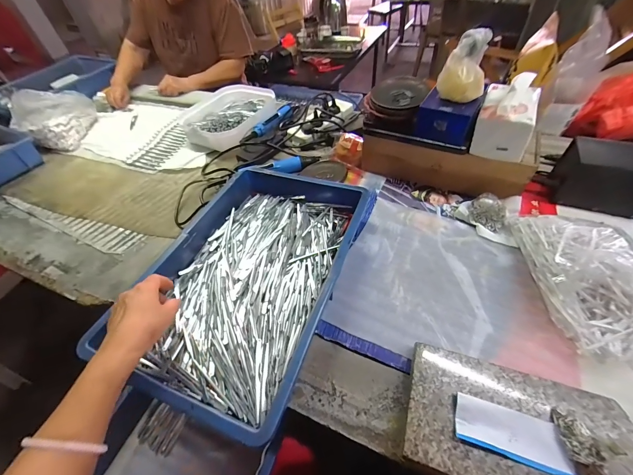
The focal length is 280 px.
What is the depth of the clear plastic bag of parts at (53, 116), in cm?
86.0
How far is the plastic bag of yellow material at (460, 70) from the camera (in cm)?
47.5
